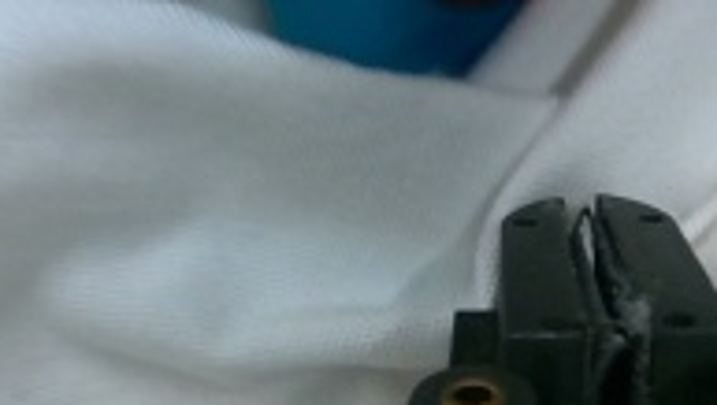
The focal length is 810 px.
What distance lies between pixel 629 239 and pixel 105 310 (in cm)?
6.8

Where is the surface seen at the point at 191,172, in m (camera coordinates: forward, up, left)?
(0.115, 0.004, 0.022)

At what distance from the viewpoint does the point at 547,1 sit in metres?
0.143

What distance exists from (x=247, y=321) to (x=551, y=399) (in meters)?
0.051

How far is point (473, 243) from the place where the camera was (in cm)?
12.3

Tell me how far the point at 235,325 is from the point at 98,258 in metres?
0.020

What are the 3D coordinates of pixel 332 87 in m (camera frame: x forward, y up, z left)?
(0.112, 0.016, 0.003)

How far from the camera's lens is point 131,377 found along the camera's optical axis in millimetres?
115

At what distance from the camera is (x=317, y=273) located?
4.76 inches

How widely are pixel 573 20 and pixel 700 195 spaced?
38 millimetres

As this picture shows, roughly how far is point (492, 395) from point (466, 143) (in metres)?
0.059

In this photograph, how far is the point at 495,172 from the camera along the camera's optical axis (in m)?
0.126

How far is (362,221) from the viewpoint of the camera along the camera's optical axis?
4.83 inches

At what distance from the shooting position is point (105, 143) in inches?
4.29

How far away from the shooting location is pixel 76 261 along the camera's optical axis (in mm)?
115

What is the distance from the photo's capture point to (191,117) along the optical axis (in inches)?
4.32

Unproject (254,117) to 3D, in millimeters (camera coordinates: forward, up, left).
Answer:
(112, 11, 13)

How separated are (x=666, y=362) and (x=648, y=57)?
6.5cm
